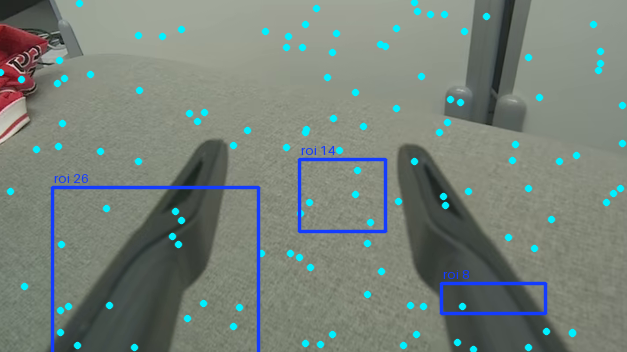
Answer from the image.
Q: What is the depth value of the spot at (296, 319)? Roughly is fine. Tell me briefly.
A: It's 219 millimetres away.
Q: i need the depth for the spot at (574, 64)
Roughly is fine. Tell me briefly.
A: It's roughly 517 millimetres from the lens.
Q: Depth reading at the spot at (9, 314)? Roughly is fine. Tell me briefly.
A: That's 241 millimetres.
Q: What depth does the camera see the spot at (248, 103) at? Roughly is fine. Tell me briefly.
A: It's 406 millimetres away.
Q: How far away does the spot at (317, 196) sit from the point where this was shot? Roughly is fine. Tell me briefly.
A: Roughly 286 millimetres.
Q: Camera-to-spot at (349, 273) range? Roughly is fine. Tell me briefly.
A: About 237 millimetres.
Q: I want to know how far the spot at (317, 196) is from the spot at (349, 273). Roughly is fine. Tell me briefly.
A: Around 65 millimetres, point to point.
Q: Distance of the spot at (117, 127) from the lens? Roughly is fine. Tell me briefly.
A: 381 millimetres from the camera.
